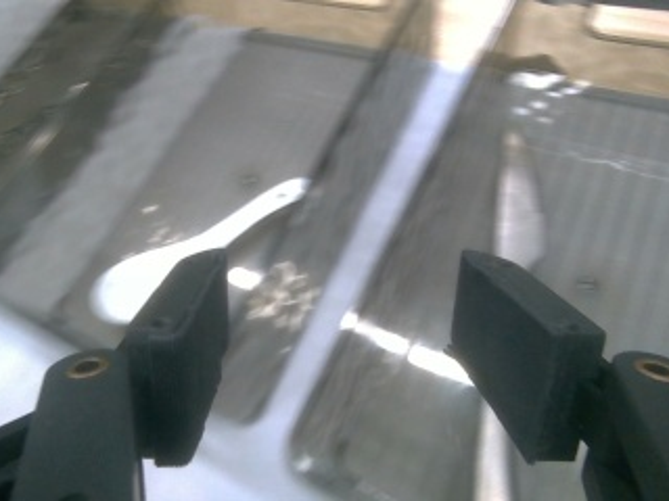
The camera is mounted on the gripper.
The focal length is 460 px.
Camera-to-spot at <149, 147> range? ~311 mm
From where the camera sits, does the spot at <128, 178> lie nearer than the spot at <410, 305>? nope
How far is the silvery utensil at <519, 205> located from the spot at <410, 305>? ~81 mm
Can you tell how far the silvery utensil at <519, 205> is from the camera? ~250 mm
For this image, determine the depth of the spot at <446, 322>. ~227 mm
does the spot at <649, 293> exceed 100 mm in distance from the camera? yep
